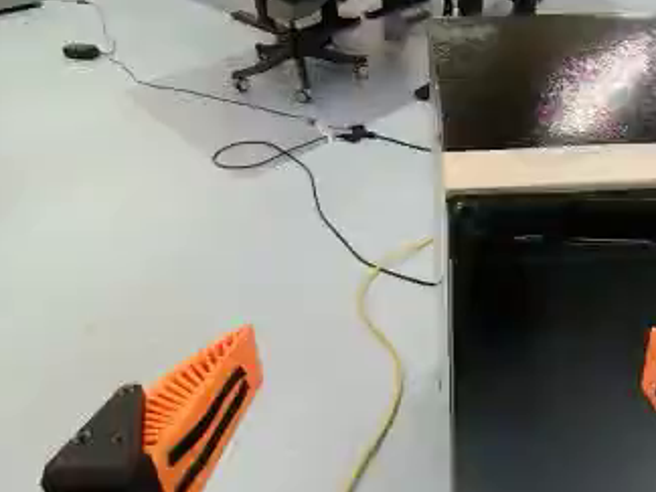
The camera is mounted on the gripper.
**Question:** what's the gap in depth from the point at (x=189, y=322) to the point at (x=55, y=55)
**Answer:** about 1.78 metres

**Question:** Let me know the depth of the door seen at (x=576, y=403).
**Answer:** about 0.42 metres

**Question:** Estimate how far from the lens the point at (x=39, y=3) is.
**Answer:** about 4.13 metres

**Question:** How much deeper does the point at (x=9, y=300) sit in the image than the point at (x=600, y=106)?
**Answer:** about 1.17 metres

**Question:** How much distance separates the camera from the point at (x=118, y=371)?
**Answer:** about 1.28 metres

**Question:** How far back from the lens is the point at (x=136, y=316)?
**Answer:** about 1.41 metres

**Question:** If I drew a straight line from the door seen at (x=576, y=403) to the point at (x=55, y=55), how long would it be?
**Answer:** about 3.43 metres

